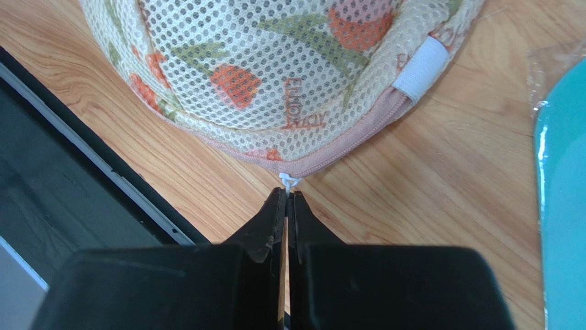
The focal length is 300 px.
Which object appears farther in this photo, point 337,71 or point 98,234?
point 98,234

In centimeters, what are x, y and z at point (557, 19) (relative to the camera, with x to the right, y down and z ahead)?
(10.3, -5.5, 11.3)

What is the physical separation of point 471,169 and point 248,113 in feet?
0.342

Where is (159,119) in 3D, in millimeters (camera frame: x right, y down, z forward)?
(-82, -28, 184)

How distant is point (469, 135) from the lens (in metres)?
0.130

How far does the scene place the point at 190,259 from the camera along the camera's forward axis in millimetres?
34

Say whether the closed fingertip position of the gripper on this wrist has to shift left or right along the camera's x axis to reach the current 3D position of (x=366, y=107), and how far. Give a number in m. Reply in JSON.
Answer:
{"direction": "right", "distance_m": 0.034}

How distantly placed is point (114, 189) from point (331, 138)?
16.6cm

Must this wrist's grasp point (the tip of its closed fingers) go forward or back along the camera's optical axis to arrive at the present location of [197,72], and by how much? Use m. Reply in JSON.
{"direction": "back", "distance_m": 0.022}

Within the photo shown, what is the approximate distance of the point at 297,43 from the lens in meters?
0.120

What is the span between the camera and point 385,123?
0.131m

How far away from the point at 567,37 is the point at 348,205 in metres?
0.112

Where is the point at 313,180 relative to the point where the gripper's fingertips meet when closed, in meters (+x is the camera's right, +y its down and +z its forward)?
(0.014, -0.008, 0.009)

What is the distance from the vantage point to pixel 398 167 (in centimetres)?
14.3

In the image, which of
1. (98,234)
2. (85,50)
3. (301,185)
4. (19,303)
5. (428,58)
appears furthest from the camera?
(19,303)

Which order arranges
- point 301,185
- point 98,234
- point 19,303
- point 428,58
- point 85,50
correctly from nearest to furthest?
point 428,58, point 301,185, point 85,50, point 98,234, point 19,303

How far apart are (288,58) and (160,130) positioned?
0.347 feet

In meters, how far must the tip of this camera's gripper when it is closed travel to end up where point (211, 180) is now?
0.057

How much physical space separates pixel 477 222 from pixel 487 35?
0.082 metres

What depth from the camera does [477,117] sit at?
128mm

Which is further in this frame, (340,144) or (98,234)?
(98,234)

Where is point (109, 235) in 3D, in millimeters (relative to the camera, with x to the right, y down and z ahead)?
(-133, 53, 217)

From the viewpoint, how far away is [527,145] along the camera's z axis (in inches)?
4.88

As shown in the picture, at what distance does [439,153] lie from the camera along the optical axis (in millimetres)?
136

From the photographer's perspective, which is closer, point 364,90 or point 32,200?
point 364,90

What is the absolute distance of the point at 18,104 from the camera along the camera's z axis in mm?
223
